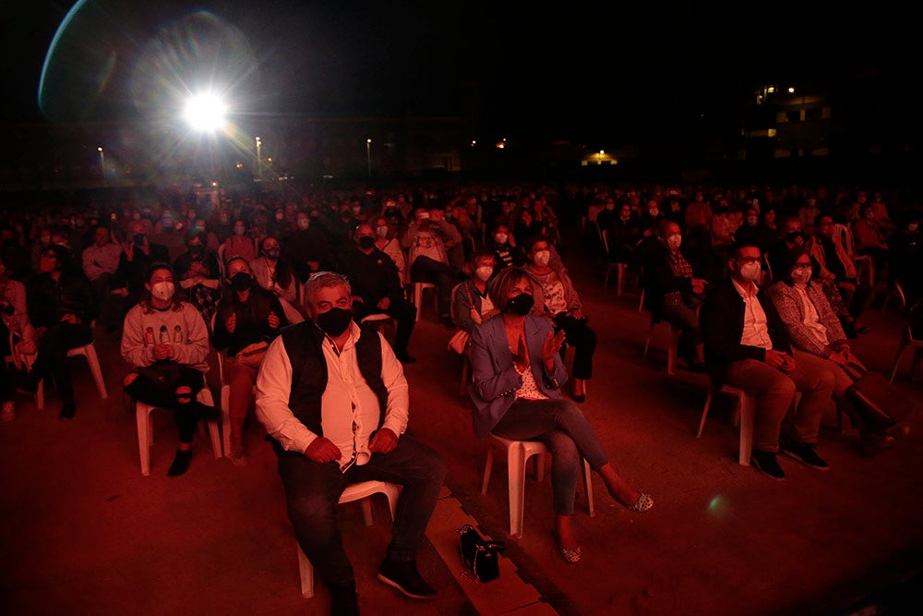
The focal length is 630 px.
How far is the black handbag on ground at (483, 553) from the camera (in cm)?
330.9
